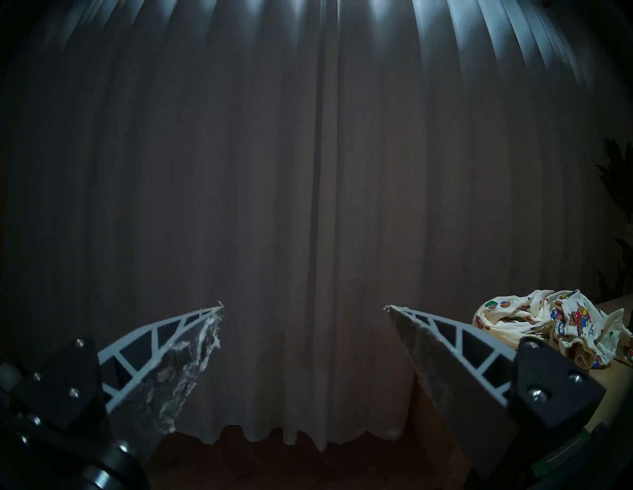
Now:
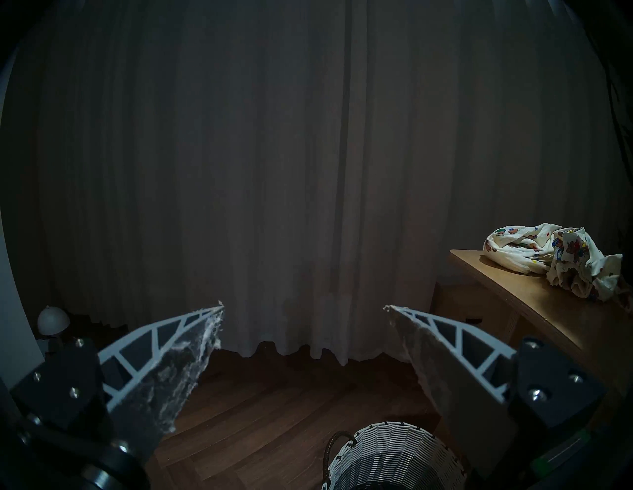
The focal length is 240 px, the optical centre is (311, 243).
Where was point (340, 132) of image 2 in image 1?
[312, 198]
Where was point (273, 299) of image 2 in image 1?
[239, 376]
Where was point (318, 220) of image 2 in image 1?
[289, 287]
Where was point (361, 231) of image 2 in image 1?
[336, 298]
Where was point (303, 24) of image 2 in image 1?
[277, 91]
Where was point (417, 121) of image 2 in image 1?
[388, 186]
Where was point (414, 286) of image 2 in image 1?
[396, 356]
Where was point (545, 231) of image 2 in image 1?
[537, 298]
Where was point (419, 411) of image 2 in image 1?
out of view
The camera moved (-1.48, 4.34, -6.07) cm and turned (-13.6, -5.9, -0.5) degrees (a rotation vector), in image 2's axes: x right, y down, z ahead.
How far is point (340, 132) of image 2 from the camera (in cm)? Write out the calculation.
Match in image 1: (312, 198)
Lens distortion: small
With the camera's turn undone = (312, 198) rotated by (13.6, 5.9, 0.5) degrees = (339, 135)
Shift in y = 135 - 132 = 3 px, too small to triangulate
Depth by eye ≈ 91.4 cm
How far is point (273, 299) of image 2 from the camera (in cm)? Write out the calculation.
Match in image 1: (239, 376)
Lens distortion: too large to triangulate
Depth by eye ≈ 114.4 cm
